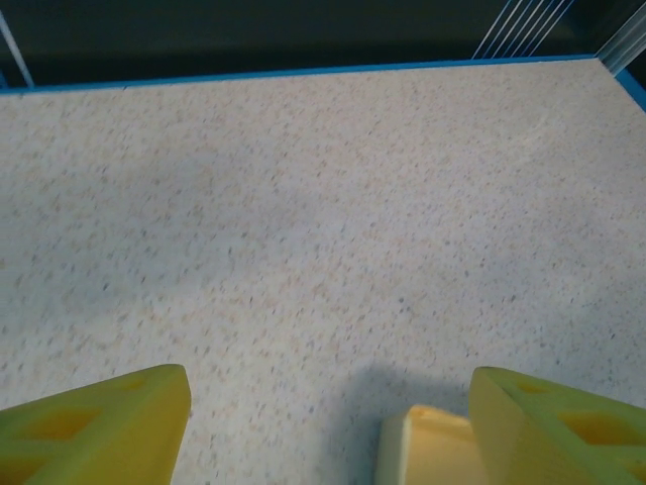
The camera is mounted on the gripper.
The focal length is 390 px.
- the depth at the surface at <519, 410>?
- Roughly 7.0 centimeters
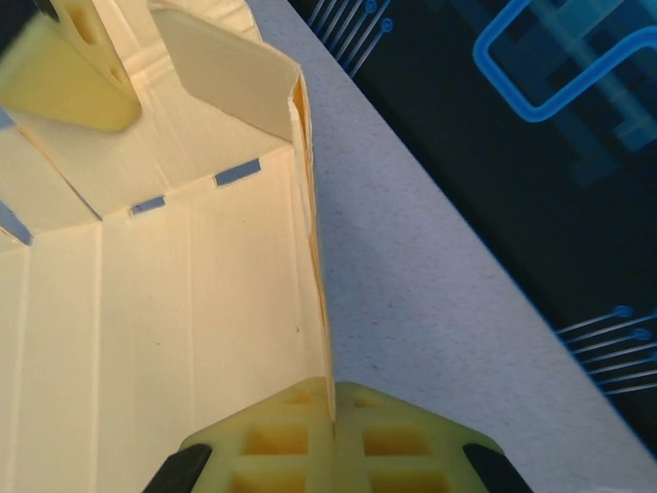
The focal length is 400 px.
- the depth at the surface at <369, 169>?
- Roughly 53.6 centimeters
